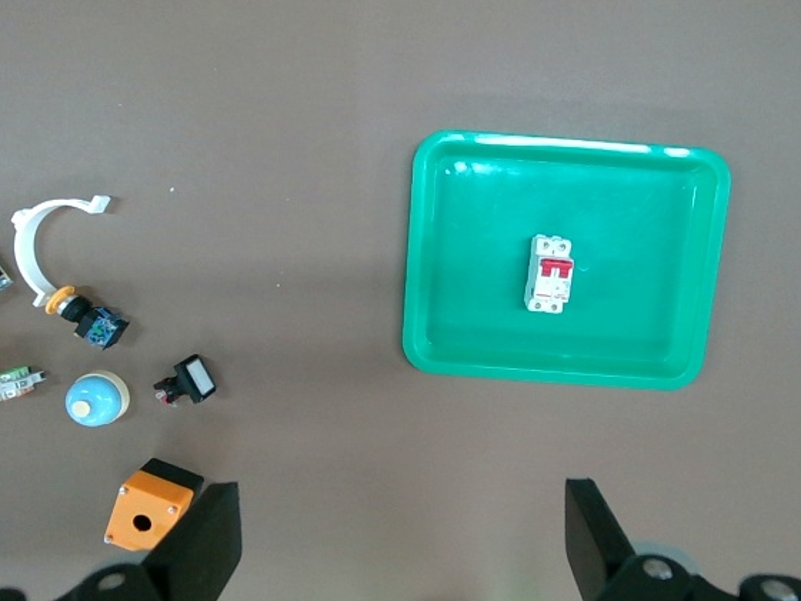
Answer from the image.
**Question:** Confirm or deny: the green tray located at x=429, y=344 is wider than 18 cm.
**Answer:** Yep

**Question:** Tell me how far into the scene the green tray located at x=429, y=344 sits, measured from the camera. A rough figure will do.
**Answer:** 63 cm

